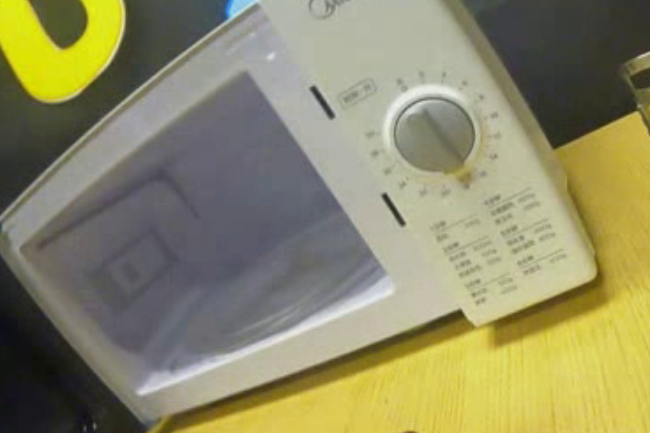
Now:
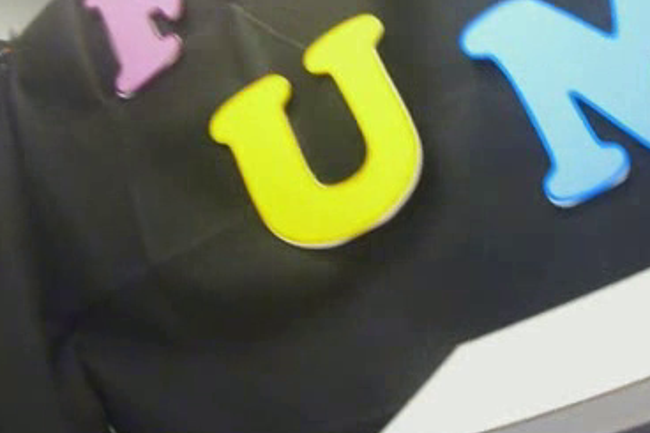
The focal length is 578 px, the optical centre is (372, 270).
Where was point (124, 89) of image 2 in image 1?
out of view
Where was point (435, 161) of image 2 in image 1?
[141, 12]
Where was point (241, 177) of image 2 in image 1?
[5, 59]
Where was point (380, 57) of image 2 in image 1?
out of view
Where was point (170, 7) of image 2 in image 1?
out of view
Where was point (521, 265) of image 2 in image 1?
hidden
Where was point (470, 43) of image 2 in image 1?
out of view
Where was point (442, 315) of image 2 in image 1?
hidden
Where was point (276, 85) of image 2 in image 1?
out of view
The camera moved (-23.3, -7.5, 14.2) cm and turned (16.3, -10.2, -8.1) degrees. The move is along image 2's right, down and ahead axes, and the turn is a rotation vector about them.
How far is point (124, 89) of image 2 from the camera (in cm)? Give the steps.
Same point in image 1: out of view, so can't triangulate
Depth ~ 94.1 cm
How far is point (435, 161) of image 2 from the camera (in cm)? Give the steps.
Same point in image 1: (141, 12)
Lens distortion: too large to triangulate
Depth ~ 71.3 cm
